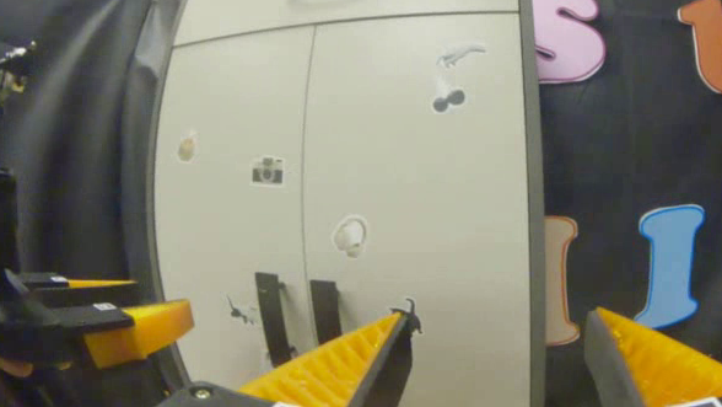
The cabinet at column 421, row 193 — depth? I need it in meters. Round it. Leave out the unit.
0.41

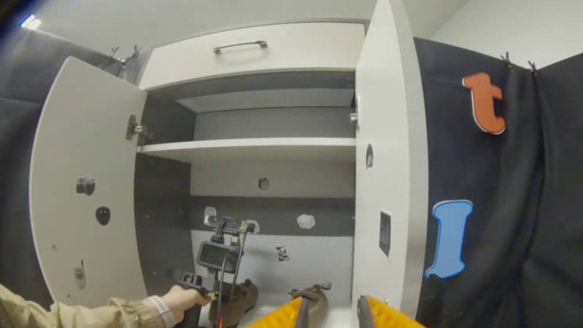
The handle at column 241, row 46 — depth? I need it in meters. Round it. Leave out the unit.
0.47

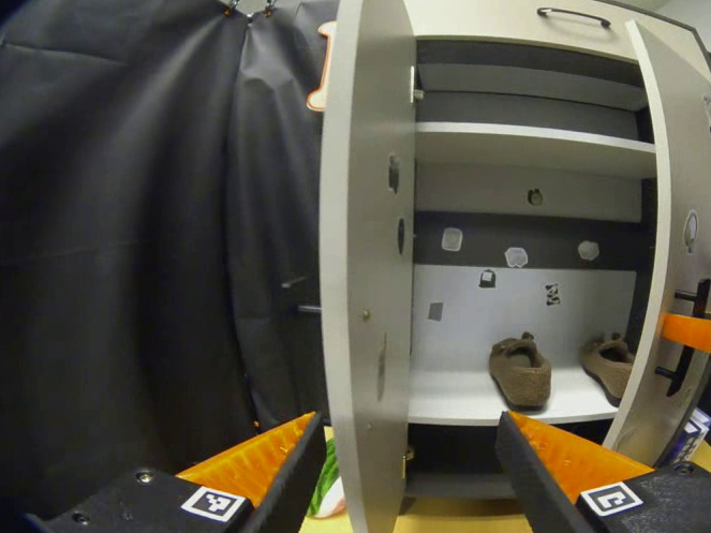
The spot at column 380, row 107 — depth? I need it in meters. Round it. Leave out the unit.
0.22

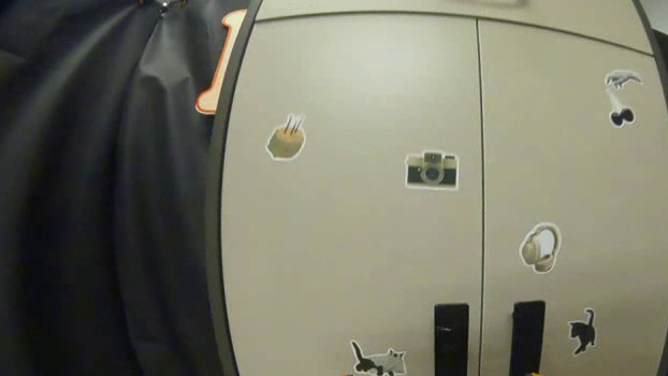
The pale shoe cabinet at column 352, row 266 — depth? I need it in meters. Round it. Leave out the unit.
0.30

